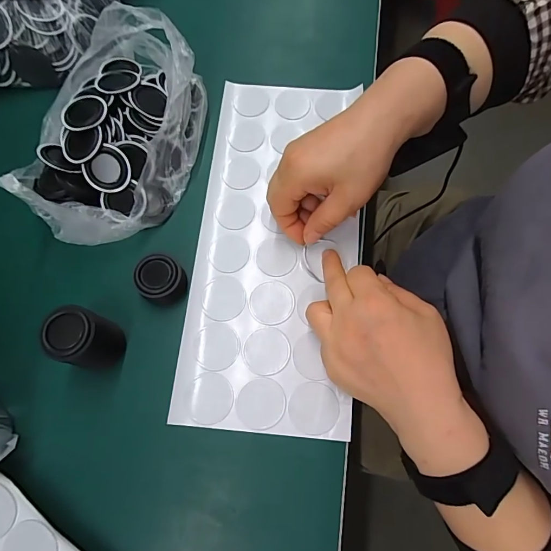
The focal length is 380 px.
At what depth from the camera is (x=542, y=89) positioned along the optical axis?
0.304 metres

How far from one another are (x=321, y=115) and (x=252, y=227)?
0.462 ft

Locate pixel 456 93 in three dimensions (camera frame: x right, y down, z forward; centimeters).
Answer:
(12.8, -12.7, 27.0)

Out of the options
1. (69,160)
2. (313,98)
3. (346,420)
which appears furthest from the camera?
(313,98)

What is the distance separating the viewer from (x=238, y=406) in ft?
0.954

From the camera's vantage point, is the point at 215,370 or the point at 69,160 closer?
the point at 215,370

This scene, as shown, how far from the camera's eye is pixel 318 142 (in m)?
0.281

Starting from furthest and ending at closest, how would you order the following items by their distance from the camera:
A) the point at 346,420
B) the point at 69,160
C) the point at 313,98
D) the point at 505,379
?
the point at 313,98 → the point at 69,160 → the point at 346,420 → the point at 505,379

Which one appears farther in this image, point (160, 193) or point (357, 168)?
point (160, 193)

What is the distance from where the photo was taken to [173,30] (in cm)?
32.9

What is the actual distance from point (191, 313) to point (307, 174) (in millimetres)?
149

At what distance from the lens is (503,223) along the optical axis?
0.874 feet

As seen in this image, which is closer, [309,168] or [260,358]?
[309,168]

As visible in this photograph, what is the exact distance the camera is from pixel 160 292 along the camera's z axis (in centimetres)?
30.5

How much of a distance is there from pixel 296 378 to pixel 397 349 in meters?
0.093

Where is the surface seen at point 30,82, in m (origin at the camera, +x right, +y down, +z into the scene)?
(-0.246, -0.191, 0.399)

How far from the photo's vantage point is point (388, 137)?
0.266m

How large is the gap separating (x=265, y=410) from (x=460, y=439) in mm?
139

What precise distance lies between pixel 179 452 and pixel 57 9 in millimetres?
417

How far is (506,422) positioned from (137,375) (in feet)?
0.877

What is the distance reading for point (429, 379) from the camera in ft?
0.754

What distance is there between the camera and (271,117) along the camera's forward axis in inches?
15.04

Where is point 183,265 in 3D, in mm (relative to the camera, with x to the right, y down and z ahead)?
(-80, -7, 335)
